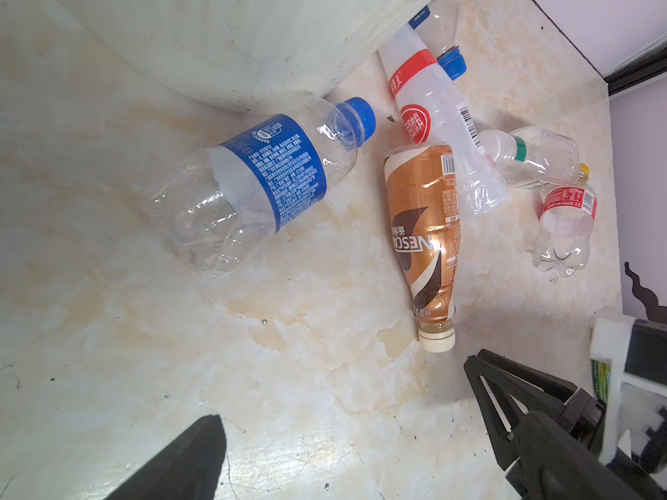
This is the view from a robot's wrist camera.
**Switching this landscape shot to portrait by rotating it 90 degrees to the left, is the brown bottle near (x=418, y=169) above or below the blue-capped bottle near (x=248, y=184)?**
above

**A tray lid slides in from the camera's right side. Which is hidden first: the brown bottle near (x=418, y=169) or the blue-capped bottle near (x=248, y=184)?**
the brown bottle

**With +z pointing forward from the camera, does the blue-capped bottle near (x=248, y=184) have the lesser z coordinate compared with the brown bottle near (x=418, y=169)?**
yes

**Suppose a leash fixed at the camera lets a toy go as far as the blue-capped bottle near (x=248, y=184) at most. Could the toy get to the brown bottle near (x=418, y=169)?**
no

